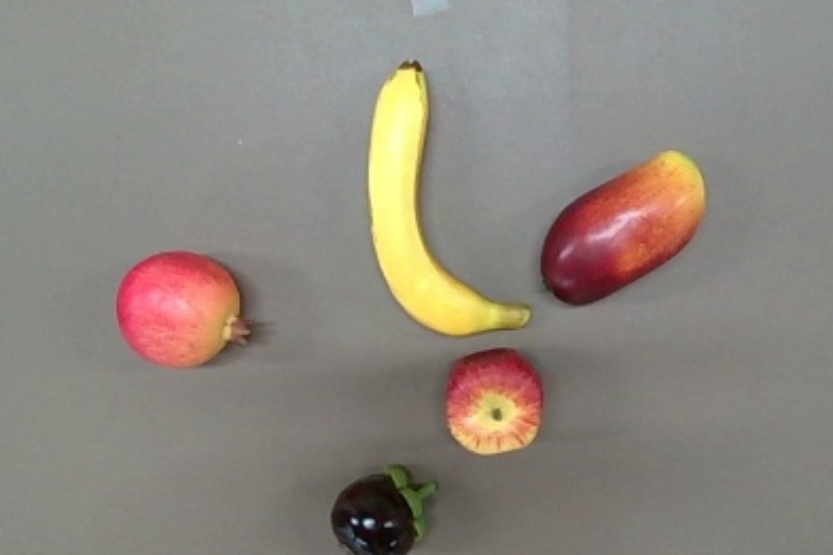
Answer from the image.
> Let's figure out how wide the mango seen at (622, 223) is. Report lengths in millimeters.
Maybe 63 mm.
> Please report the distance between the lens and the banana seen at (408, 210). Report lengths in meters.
The banana seen at (408, 210) sits about 0.536 m away.
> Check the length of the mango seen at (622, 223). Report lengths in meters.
About 0.115 m, I think.
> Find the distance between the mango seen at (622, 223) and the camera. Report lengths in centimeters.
The depth is 50.6 cm.
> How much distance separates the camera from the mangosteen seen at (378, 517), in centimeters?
Close to 54.4 cm.
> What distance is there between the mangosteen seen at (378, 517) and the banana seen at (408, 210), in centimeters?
Straight line: 20.4 cm.
